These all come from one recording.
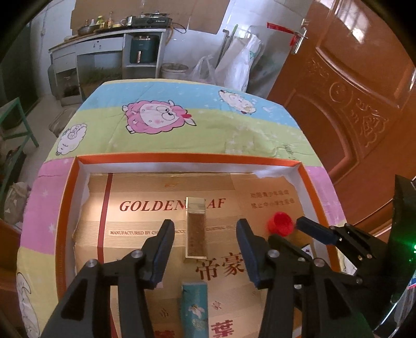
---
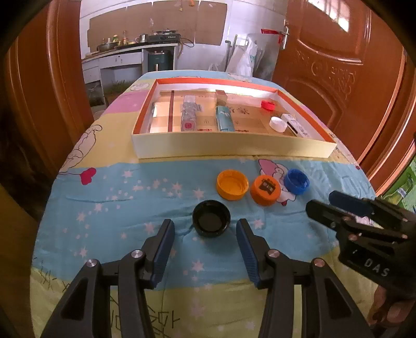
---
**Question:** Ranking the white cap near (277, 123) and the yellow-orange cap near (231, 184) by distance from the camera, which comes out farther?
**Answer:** the white cap

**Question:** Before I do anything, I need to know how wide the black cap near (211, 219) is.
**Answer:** around 3.0 cm

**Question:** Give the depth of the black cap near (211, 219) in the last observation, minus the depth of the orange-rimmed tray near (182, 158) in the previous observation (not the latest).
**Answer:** -3.8 cm

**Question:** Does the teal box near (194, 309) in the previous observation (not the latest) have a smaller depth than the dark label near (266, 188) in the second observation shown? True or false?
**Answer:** true

